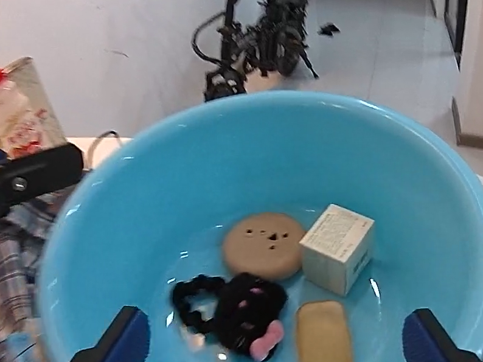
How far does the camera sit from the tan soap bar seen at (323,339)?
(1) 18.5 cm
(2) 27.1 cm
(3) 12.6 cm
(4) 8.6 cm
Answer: (2) 27.1 cm
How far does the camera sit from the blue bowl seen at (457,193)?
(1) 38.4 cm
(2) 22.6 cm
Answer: (2) 22.6 cm
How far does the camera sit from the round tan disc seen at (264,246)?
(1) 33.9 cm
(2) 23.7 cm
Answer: (1) 33.9 cm
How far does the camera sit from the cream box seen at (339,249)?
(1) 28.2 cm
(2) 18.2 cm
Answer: (1) 28.2 cm
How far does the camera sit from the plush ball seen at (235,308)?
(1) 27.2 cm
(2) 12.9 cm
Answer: (1) 27.2 cm
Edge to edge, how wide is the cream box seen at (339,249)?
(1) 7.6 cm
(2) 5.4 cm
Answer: (2) 5.4 cm
